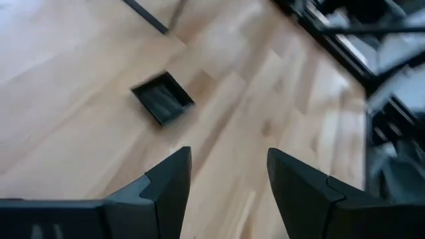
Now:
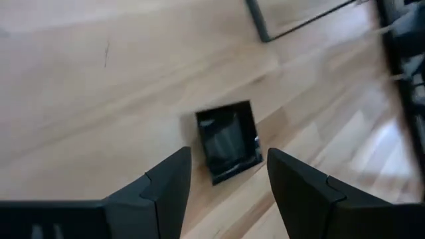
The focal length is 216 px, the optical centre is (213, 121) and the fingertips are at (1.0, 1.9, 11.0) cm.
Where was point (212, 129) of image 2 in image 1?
[152, 99]
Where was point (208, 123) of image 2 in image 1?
[146, 95]
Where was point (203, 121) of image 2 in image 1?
[141, 94]
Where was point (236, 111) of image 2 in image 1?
[161, 82]
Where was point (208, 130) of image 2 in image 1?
[148, 100]
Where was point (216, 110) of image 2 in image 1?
[147, 85]
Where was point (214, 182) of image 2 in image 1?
[166, 127]
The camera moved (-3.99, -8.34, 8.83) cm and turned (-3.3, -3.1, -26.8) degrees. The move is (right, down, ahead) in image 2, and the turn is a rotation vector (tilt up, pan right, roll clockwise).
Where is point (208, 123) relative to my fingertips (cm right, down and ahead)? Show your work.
Match in image 1: (146, 95)
Lens distortion: small
With the camera's turn undone = (146, 95) rotated by (3.3, 3.1, 26.8) degrees = (179, 58)
Parallax in y = 58 - 123 = -65 px
Pixels from centre = 58 - 121 = -63 px
Depth = (focal length × move down - pixels from centre × move ahead) / parallax = (216 × (-8.34) - (-63) × 8.83) / (-65) = (-1801.44 - (-556.29)) / (-65) = -1245.15 / (-65) = 19.2 cm
Right of the camera = (x - centre x) × depth / focal length = (208 - 213) × 19.2 / 216 = -0.4 cm
Down from the camera = (y - centre y) × depth / focal length = (123 - 121) × 19.2 / 216 = 0.2 cm
Offset = (right, down, depth) - fingertips = (-0.4, 0.2, 19.2) - (1.0, 1.9, 11.0) = (-1.4, -1.7, 8.2) cm
Would the fingertips close on that exact spot? no
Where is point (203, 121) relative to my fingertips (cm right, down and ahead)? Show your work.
Match in image 1: (141, 94)
Lens distortion: small
With the camera's turn undone = (141, 94) rotated by (3.3, 3.1, 26.8) degrees = (175, 55)
Parallax in y = 55 - 121 = -66 px
Pixels from centre = 55 - 121 = -66 px
Depth = (focal length × move down - pixels from centre × move ahead) / parallax = (216 × (-8.34) - (-66) × 8.83) / (-66) = (-1801.44 - (-582.78)) / (-66) = -1218.66 / (-66) = 18.5 cm
Right of the camera = (x - centre x) × depth / focal length = (203 - 213) × 18.5 / 216 = -0.9 cm
Down from the camera = (y - centre y) × depth / focal length = (121 - 121) × 18.5 / 216 = 0.0 cm
Offset = (right, down, depth) - fingertips = (-0.9, 0.0, 18.5) - (1.0, 1.9, 11.0) = (-1.9, -1.9, 7.5) cm
Would the fingertips close on that exact spot? no
